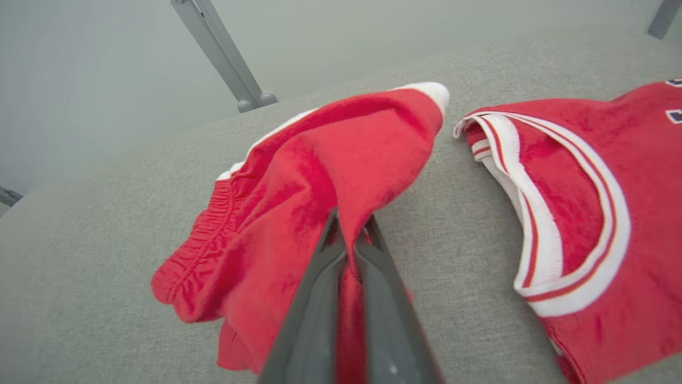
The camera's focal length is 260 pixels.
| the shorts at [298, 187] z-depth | 4.4 inches |
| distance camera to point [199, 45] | 22.7 inches |
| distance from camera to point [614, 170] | 6.2 inches |
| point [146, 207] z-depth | 11.8 inches |
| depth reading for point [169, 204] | 11.4 inches |
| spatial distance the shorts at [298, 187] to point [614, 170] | 7.7 inches |
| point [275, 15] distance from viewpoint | 21.1 inches |
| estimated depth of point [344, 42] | 22.8 inches |
